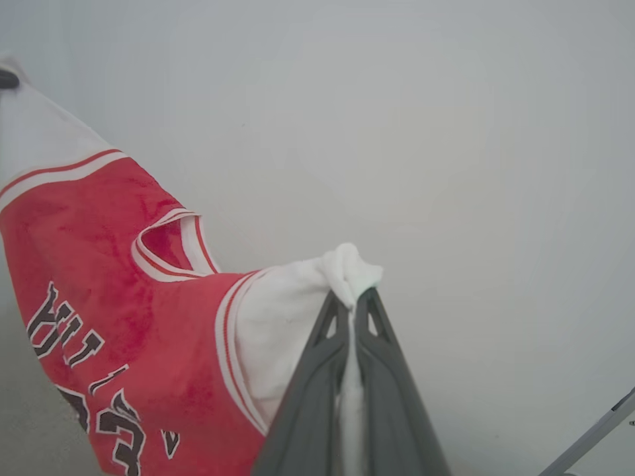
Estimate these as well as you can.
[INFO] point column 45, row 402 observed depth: 0.470 metres.
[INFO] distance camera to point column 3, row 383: 0.487 metres.
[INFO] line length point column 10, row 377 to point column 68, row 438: 0.153 metres.
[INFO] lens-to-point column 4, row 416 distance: 0.450 metres.
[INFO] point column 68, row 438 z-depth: 0.434 metres.
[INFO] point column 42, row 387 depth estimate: 0.489 metres.
